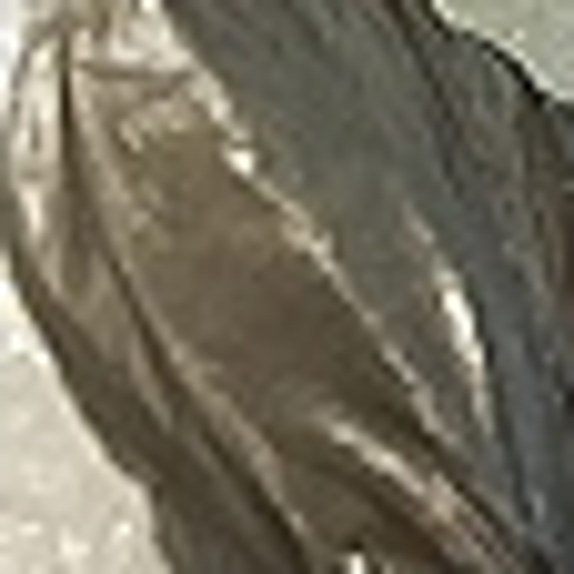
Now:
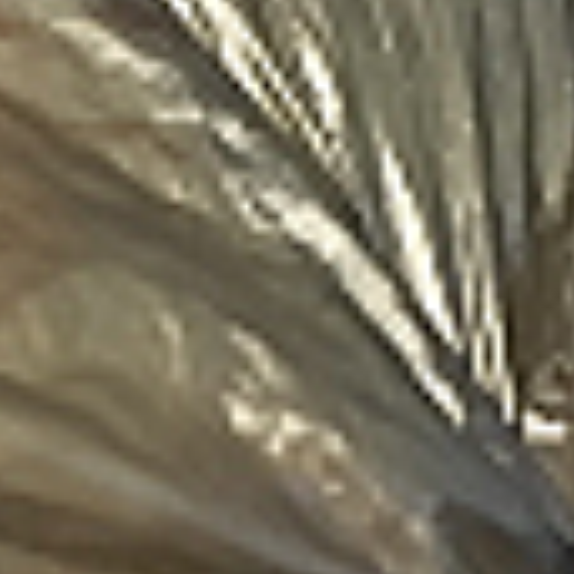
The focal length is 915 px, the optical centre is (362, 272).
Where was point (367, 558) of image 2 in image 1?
out of view
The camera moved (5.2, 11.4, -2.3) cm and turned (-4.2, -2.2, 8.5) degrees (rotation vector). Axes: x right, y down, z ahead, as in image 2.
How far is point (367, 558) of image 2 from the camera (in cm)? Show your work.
Same point in image 1: out of view, so can't triangulate
Estimated depth ≈ 12.4 cm
